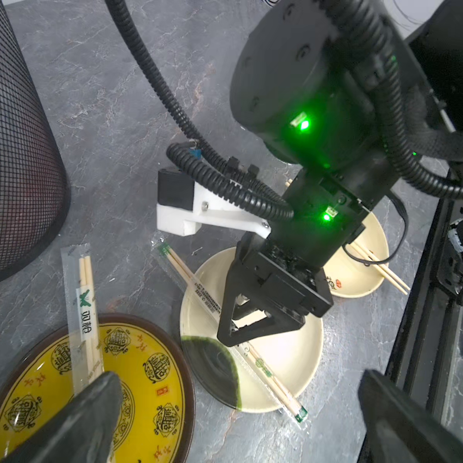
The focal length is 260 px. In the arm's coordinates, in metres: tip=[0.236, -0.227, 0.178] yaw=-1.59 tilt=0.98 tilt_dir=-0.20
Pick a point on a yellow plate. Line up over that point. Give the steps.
Yellow plate: at (152, 436)
Going straight down, the gripper lands at: (195, 381)
Offset right in the image ≈ -0.031 m
Offset up in the image ≈ -0.038 m
Image right, in the arm's axes = (cos(yaw), sin(yaw)) = (cos(-1.59), sin(-1.59)) = (-0.019, -1.000)
Image up, in the arm's axes = (-sin(yaw), cos(yaw)) = (1.000, -0.019)
Move = offset right × image right + offset up × image up = -0.031 × (-0.019, -1.000) + (-0.038) × (1.000, -0.019) = (-0.037, 0.032) m
New position = tip + move = (0.236, -0.227) + (-0.037, 0.032) = (0.199, -0.195) m
Length of the move = √((-0.037)² + 0.032²) = 0.049 m
Lined up already (within 0.02 m)? 0.049 ≥ 0.02, so no
